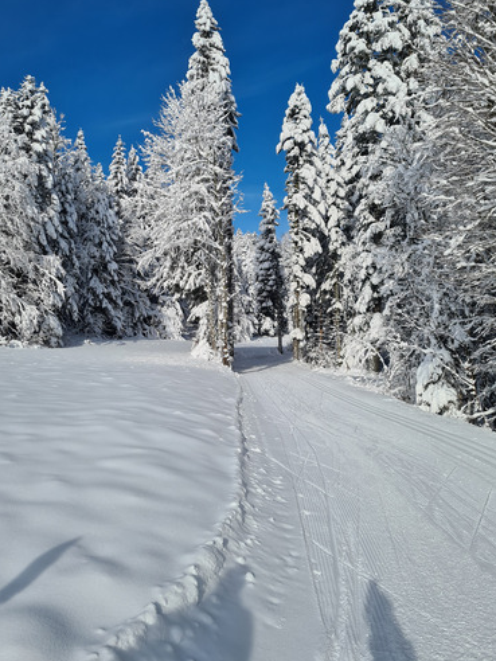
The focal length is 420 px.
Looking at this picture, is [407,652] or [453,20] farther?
[453,20]

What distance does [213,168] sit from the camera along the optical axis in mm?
16810

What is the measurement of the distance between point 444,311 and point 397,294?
54.9 inches

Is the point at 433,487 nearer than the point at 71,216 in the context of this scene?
Yes

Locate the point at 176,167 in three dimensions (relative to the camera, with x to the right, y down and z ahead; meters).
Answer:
(-2.90, -6.66, 16.69)

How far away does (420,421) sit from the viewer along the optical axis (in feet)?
27.0

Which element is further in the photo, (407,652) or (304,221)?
(304,221)

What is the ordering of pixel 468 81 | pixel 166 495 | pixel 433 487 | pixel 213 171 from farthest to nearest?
1. pixel 213 171
2. pixel 468 81
3. pixel 433 487
4. pixel 166 495

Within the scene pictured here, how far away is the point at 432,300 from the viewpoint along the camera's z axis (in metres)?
10.4

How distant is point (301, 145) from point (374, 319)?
13.9 m

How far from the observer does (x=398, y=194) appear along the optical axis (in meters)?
11.3

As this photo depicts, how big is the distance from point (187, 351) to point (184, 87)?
40.5 feet

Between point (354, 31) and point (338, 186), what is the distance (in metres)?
9.18

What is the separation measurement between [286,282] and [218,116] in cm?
2720

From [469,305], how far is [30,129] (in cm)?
2277

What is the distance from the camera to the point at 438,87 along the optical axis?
6440 millimetres

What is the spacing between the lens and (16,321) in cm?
2002

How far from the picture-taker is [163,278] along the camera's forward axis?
2014 centimetres

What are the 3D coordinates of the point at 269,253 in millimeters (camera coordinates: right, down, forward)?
(1856, -6817, 36479)

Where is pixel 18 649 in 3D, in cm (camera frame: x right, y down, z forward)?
(-102, 141, 188)

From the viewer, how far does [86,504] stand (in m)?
3.30

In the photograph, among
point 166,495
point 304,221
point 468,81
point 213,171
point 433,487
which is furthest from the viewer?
point 304,221

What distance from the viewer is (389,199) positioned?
11.5 metres
